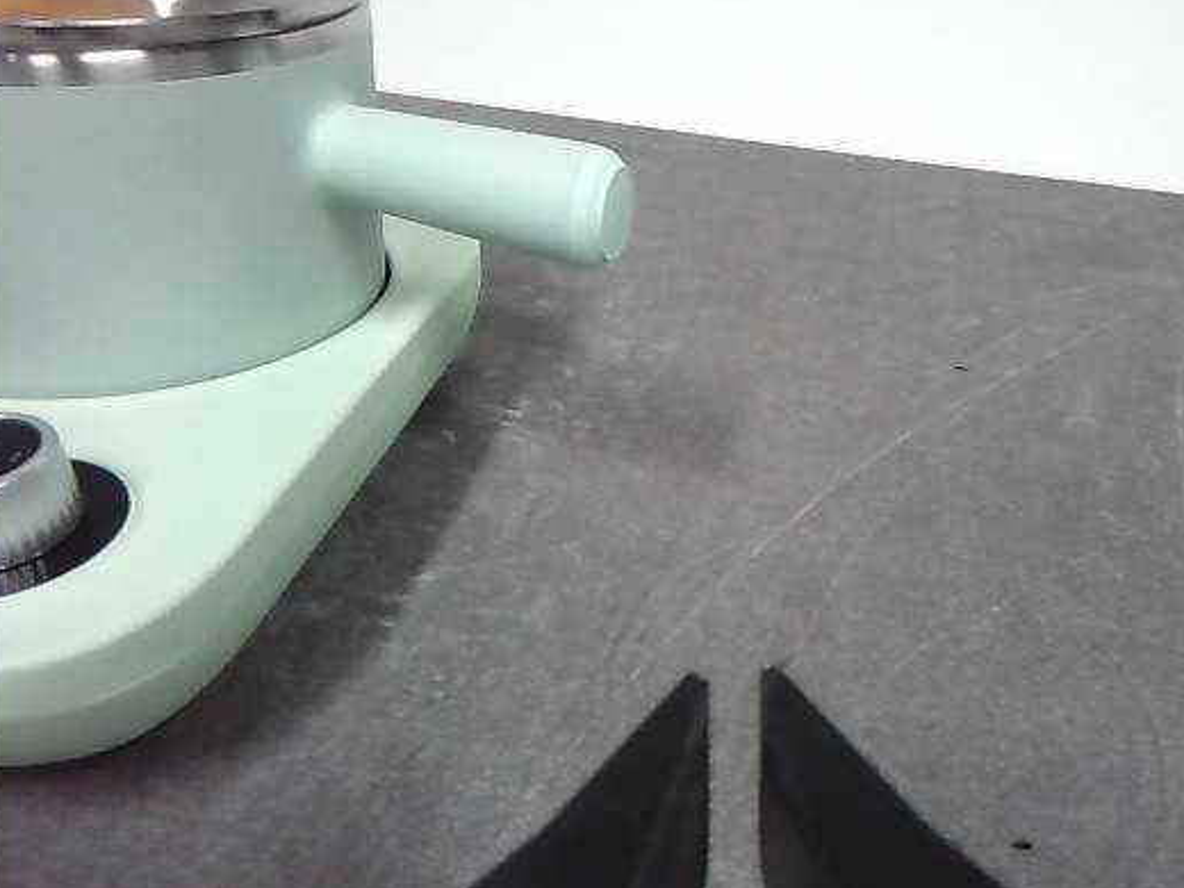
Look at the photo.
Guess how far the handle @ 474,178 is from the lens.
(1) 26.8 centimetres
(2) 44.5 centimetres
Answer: 1
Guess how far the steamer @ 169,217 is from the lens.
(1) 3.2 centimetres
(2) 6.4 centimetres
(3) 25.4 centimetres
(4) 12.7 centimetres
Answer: 3
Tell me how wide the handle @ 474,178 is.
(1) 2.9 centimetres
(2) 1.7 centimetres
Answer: 1
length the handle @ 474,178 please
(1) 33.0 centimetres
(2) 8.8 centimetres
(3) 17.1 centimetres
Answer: 2
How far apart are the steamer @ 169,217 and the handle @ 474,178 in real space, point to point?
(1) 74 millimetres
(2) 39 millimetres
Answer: 1
